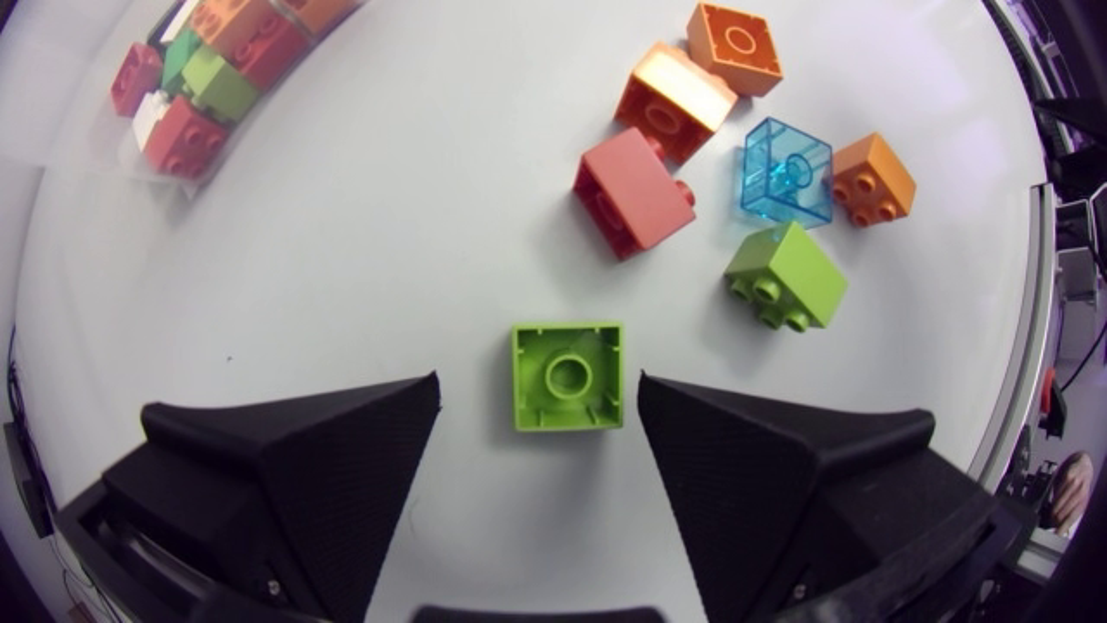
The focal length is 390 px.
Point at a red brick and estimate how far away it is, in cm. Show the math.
Location: (632, 191)
Opposite edges: (601, 144), (663, 240)
Span in pixels = sqrt((663 - 601)^2 + (240 - 144)^2) = 114 px
Real span ≈ 3.1 cm
Distance from the camera = focal length * real span / span in pixels = 390 * 3.1 / 114 = 10.6 cm
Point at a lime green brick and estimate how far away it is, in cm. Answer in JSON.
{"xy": [566, 376], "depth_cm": 11.9}
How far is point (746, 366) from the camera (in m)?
0.13
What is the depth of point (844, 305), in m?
0.13
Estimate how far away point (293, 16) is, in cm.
11.0
